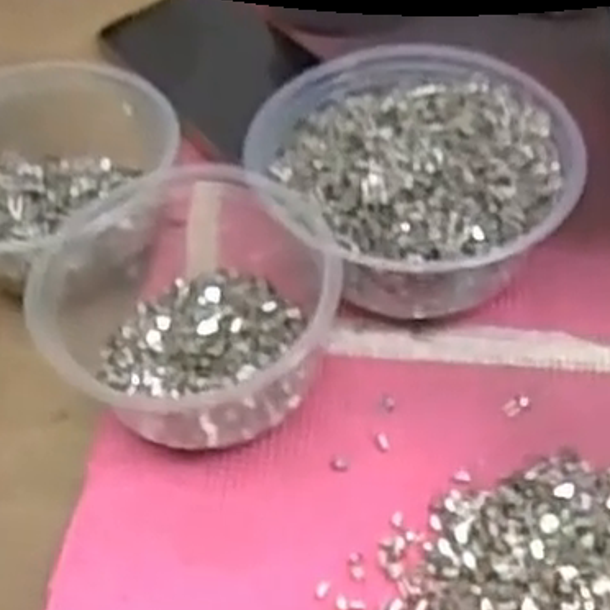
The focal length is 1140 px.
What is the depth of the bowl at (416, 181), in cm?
50.1
